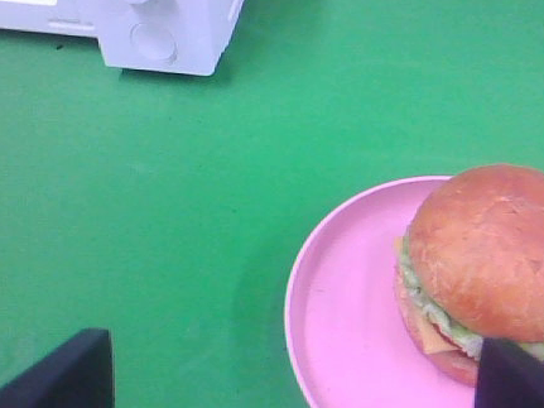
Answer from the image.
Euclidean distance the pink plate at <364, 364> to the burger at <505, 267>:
10.3 centimeters.
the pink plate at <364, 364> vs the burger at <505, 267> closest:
The burger.
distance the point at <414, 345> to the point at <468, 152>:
17.3 centimeters.
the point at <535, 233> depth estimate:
28.1 centimeters.
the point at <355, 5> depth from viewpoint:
57.4 centimeters.
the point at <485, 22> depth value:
54.7 centimeters.
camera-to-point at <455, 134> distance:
47.0 centimeters.
